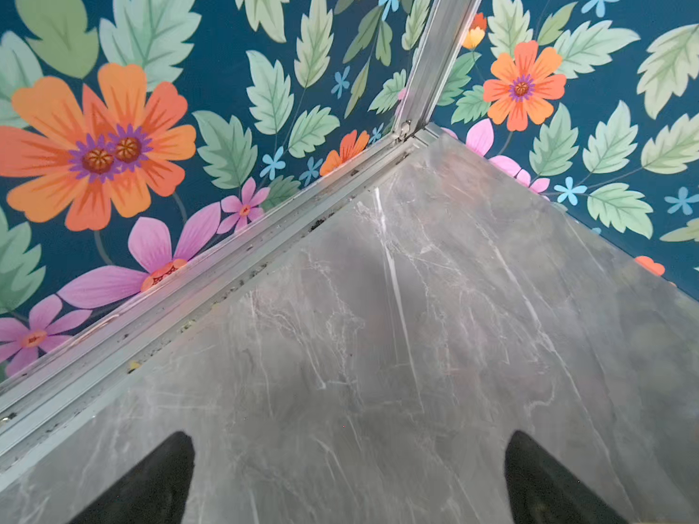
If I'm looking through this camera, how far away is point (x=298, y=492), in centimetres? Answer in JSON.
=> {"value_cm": 17.1}
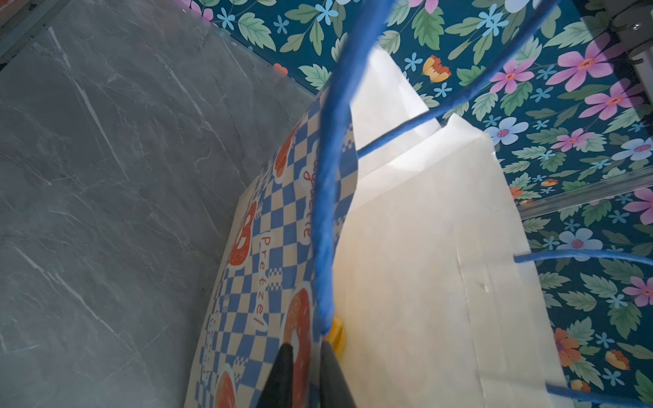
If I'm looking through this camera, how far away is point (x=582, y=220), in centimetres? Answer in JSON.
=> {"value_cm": 77.0}
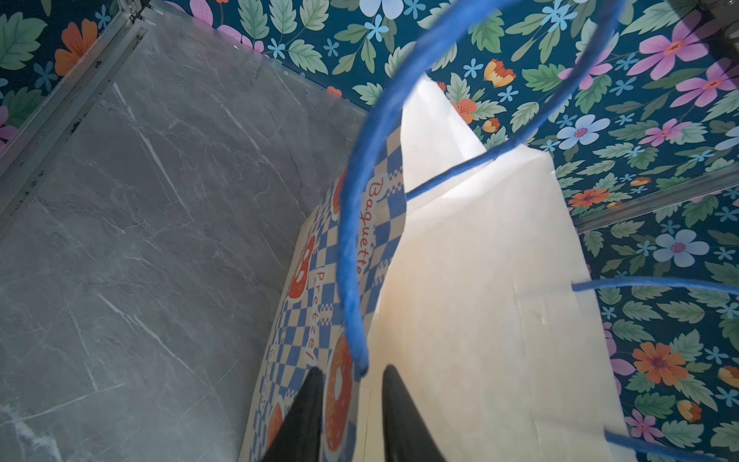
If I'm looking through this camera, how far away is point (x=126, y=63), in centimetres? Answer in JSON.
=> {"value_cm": 35.9}
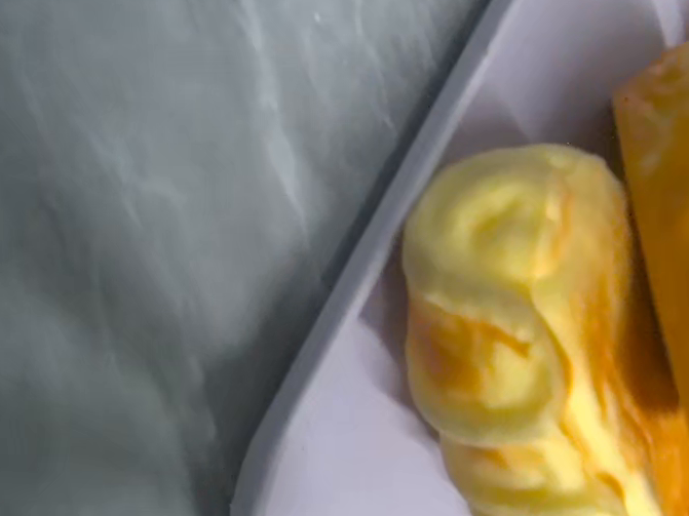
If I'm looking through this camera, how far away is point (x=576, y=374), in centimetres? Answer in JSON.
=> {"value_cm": 11.4}
